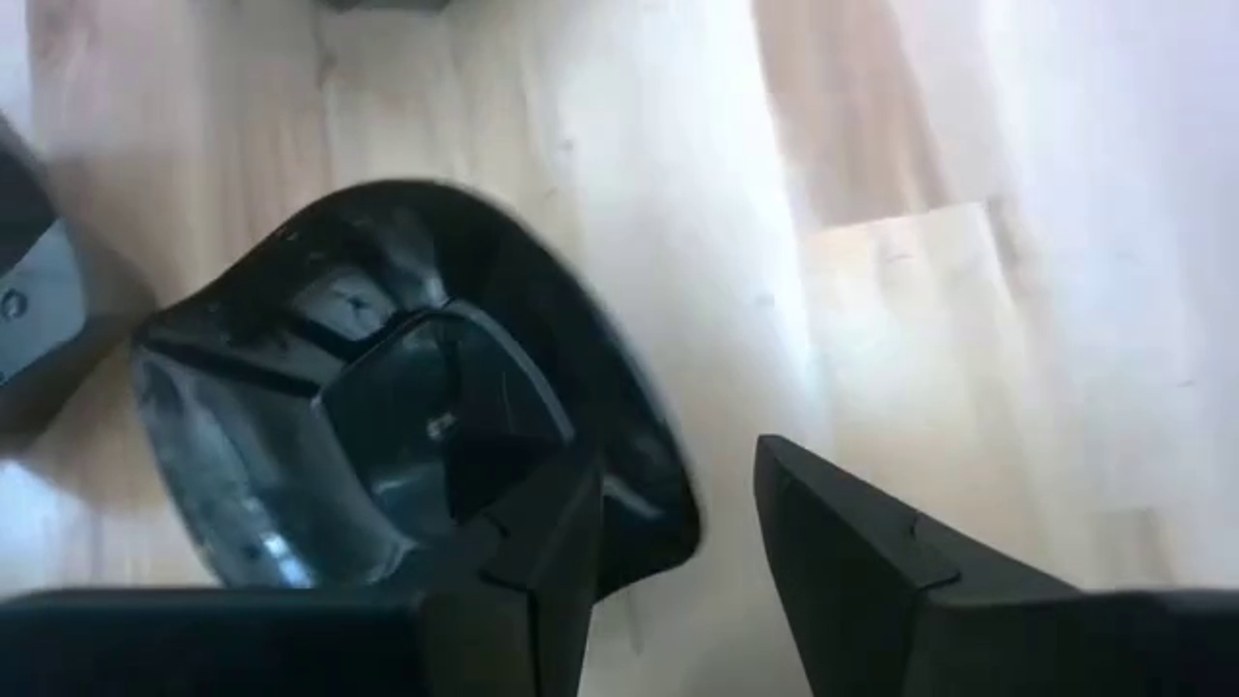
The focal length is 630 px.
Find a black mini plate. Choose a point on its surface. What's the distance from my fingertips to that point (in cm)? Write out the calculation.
Where the fingertips would meet: pixel (677, 458), depth ≈ 10.9 cm
Black mini plate: pixel (393, 361), depth ≈ 11.8 cm
Forward = object depth - fingertip depth = 11.8 - 10.9 = 0.9 cm
Right of the fingertips ≈ -5.2 cm
Down from the fingertips ≈ -1.7 cm
Straight-line distance = √(forward² + right² + down²) = √(0.9² + (-5.2)² + (-1.7)²) = 5.5 cm
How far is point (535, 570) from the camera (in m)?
0.062
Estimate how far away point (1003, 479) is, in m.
0.118
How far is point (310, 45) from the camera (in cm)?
14.5
